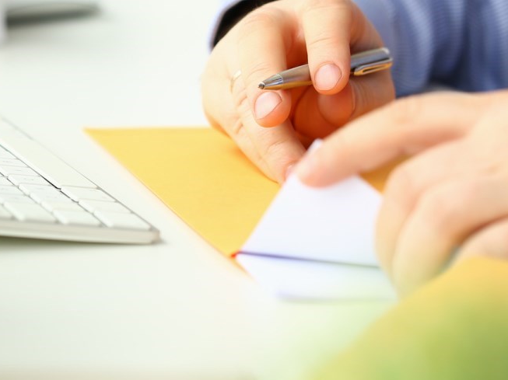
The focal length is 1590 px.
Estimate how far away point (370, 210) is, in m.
0.869
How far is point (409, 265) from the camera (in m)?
0.819
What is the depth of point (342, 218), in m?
0.873
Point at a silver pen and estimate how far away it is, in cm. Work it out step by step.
Location: (355, 67)
Endpoints: (259, 85), (391, 57)
Size in pixels = √((391 - 259)² + (85 - 57)²) = 135 px
Actual size ≈ 9.4 cm
Depth = focal length × actual size / size in pixels = 1590 × 9.4 / 135 = 110.7 cm
